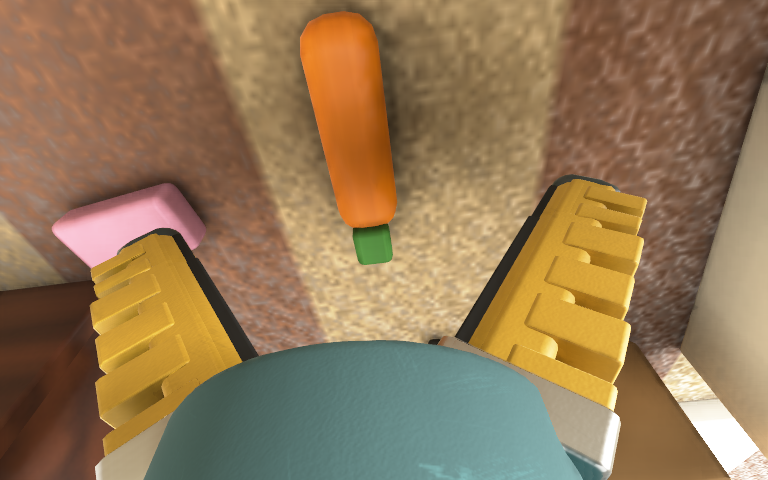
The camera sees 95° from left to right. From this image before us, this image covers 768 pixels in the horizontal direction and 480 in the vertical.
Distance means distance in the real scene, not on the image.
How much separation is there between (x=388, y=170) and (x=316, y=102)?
0.03m

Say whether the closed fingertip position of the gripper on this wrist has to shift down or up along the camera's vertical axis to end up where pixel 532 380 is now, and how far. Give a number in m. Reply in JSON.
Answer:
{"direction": "down", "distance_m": 0.022}

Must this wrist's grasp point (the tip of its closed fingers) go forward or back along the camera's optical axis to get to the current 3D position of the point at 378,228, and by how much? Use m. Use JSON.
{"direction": "forward", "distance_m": 0.021}

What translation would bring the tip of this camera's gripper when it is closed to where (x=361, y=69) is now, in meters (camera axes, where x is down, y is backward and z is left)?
(-0.050, 0.015, 0.001)

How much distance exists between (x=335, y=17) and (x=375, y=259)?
85 millimetres

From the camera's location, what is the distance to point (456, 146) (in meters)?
0.14

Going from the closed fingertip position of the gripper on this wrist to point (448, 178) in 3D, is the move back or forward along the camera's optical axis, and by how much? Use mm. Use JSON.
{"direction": "forward", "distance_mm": 33}

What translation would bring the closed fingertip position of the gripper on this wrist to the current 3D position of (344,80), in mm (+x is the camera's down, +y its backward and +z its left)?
(-47, 14, 6)

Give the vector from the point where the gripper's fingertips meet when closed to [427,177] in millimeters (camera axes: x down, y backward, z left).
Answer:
(-27, -32, -24)

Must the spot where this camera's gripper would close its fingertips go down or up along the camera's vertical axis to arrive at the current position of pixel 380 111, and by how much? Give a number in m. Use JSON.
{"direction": "up", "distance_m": 0.042}

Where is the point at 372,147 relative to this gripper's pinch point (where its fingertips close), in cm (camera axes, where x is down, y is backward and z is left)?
(-3.1, 0.0, -0.2)

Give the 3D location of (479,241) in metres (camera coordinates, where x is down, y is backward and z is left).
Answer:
(0.001, -0.173, -0.047)

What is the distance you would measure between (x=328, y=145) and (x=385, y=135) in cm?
2.0

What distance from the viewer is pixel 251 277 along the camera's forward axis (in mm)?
182

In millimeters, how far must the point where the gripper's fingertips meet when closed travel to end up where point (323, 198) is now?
46

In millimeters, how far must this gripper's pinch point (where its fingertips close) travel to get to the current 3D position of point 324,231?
53

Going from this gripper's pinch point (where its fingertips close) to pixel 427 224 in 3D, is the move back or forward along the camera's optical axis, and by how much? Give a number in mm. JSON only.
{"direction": "forward", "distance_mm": 47}

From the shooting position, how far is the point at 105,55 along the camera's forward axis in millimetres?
117

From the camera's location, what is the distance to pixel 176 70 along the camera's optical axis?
0.12 m

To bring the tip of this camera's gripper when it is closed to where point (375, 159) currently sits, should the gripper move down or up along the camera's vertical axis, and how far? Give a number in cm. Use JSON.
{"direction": "up", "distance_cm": 2.8}
